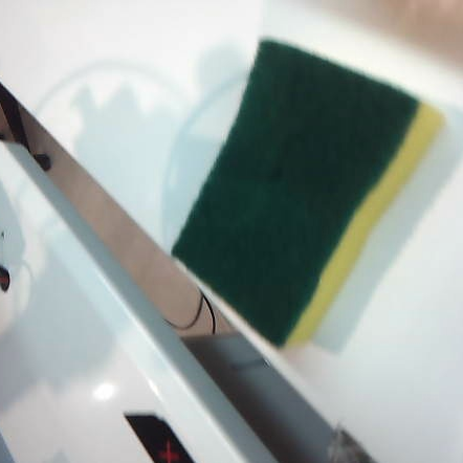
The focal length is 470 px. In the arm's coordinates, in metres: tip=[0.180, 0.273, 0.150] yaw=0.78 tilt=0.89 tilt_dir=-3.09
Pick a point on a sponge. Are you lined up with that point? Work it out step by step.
Sponge: at (326, 141)
Going straight down, the gripper lands at: (387, 348)
Gap right in the picture ≈ -0.012 m
Gap up in the picture ≈ 0.077 m
Picture right, in the arm's axes = (cos(yaw), sin(yaw)) = (cos(0.78), sin(0.78)) = (0.711, 0.703)
Picture up, in the arm's axes = (-sin(yaw), cos(yaw)) = (-0.703, 0.711)
Move = gap right · picture right + gap up · picture up = -0.012 · (0.711, 0.703) + 0.077 · (-0.703, 0.711) = (-0.063, 0.046) m
Goal = tip + move = (0.180, 0.273) + (-0.063, 0.046) = (0.117, 0.319) m
Distance to move = √((-0.063)² + 0.046²) = 0.078 m
Lined up (within 0.02 m)? 0.078 ≥ 0.02, so no
